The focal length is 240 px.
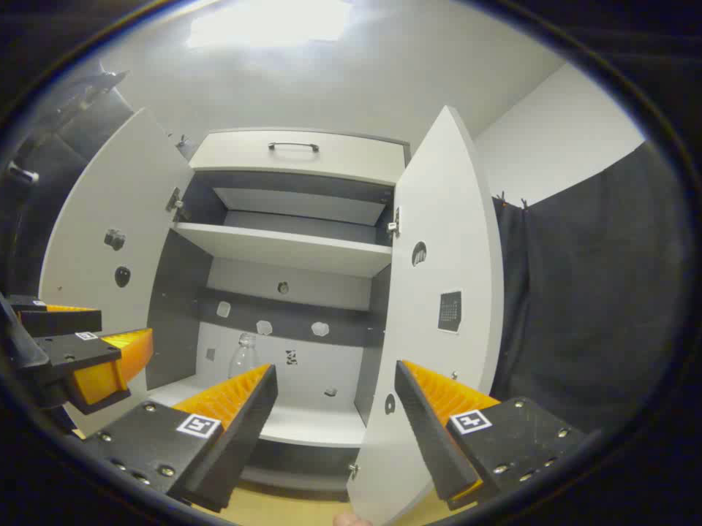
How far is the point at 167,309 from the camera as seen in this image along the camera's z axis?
0.397 m

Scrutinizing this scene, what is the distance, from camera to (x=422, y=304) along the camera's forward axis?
286 mm

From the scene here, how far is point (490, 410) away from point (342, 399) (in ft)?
2.260

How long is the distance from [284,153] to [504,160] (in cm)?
176.5

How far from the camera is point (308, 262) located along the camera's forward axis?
0.582 m

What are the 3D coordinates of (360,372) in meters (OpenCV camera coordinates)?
(0.035, 0.369, 0.622)

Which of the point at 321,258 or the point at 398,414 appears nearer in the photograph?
the point at 398,414

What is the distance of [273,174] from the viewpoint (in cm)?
44.7

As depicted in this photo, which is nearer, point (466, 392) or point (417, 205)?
point (466, 392)

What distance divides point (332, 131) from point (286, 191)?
0.697 ft

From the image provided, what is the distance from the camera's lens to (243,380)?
0.110 m

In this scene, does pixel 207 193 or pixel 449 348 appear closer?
pixel 449 348

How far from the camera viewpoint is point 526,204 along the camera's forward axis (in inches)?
41.86

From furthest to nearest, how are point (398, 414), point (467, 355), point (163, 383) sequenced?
point (163, 383) > point (398, 414) > point (467, 355)

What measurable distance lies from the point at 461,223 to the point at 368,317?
1.594 ft

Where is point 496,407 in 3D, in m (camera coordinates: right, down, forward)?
(0.064, 0.069, 0.067)

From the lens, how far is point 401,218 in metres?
0.423

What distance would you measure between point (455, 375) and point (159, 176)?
0.543m

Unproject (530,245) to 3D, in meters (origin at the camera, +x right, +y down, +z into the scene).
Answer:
(0.898, -0.102, 0.913)

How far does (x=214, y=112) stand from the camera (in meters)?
1.428

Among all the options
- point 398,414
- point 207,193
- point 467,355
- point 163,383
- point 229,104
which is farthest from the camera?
point 229,104

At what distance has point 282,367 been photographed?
0.603m

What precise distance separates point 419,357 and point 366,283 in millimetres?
466
